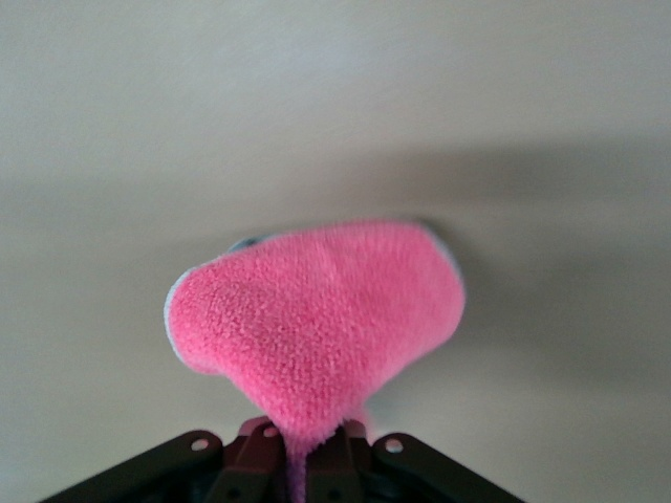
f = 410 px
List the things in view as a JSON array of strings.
["pink fuzzy cloth", "black gripper jaws", "plain pale surface"]

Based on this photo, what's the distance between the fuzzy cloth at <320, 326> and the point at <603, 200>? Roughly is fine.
17 centimeters.

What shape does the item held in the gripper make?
It fans out from a narrow pinched point into a wide, rounded top, a bit like a mushroom.

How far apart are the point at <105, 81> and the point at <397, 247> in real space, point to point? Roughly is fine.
18 centimeters.

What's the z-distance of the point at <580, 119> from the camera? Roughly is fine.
20 centimeters.

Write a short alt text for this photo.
A fuzzy pink cloth pinched between black gripper jaws against a plain, pale background.

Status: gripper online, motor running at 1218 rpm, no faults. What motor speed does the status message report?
1218 rpm

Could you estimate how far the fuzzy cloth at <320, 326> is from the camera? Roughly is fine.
14 centimeters.

